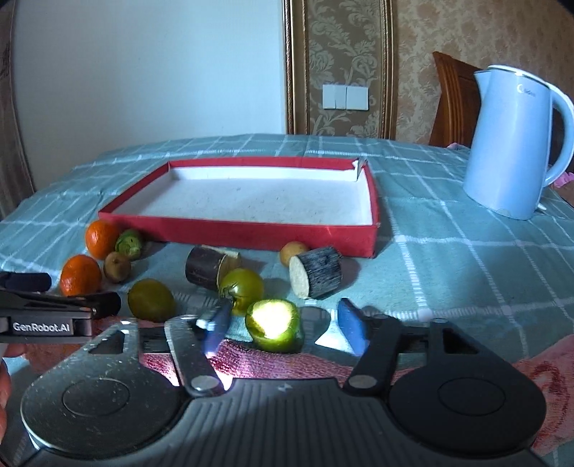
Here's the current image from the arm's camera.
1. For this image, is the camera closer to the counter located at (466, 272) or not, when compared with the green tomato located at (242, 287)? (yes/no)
no
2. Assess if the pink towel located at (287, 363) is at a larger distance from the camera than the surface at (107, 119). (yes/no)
no
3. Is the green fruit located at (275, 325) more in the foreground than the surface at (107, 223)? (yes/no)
yes
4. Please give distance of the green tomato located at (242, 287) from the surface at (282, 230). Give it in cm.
7.5 centimeters
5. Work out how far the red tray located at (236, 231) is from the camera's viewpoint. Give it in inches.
9.5 inches
